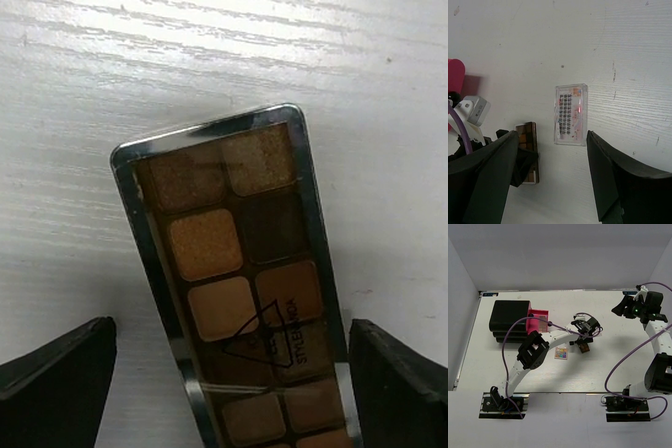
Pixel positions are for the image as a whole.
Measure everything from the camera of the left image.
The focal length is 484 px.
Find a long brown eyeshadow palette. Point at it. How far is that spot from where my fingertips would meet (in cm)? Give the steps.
Where the fingertips would meet: pixel (228, 328), depth ≈ 14.9 cm
Long brown eyeshadow palette: pixel (248, 307), depth ≈ 14.7 cm
Forward = object depth − fingertip depth = 14.7 − 14.9 = -0.2 cm
Right of the fingertips ≈ 0.6 cm
Down from the fingertips ≈ -0.7 cm
Total distance = √(forward² + right² + down²) = √((-0.2)² + 0.6² + (-0.7)²) = 0.9 cm
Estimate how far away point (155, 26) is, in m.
0.124
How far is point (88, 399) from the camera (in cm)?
12.7
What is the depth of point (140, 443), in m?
0.167
